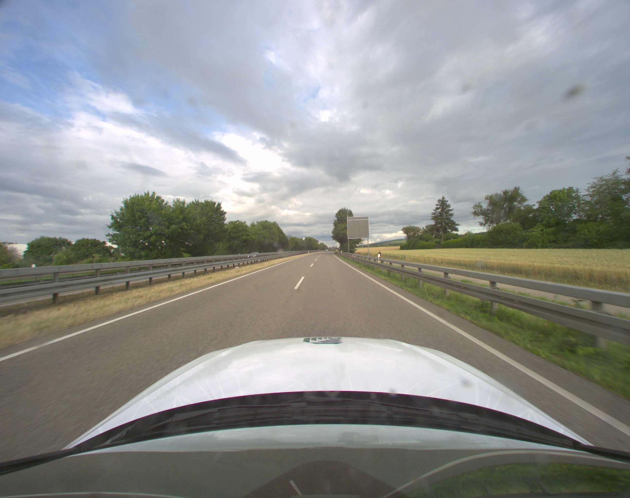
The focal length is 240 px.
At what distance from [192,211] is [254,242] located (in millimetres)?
37884

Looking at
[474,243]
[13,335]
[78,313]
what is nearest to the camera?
[13,335]

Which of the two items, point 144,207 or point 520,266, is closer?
point 520,266

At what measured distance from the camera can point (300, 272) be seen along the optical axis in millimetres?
15564

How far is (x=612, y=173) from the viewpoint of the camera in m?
35.5

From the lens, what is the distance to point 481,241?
5331cm

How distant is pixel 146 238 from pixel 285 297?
31.4m

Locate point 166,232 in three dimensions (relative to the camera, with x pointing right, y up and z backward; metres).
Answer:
(-18.35, 1.78, -28.34)

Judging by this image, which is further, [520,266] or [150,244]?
[150,244]

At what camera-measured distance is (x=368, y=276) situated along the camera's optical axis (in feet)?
41.3

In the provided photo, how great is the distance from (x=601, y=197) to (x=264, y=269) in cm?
5296

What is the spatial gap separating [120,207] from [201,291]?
3053cm

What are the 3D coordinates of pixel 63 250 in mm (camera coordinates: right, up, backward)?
(-74537, -745, -68580)

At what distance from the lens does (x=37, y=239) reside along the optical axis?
74592 mm

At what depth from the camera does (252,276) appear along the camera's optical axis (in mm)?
13646

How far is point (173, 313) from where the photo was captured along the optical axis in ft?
18.5

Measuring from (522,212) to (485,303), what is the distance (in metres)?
58.9

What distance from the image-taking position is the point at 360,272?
14855 mm

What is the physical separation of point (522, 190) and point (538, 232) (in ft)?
93.4

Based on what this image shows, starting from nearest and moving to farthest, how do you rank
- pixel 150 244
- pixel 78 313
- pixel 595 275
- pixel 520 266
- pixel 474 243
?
pixel 78 313 → pixel 595 275 → pixel 520 266 → pixel 150 244 → pixel 474 243

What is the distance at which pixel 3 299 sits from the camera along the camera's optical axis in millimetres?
5850

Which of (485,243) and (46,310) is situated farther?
(485,243)

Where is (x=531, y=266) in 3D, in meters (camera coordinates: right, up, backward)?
(14.02, -1.26, -15.60)
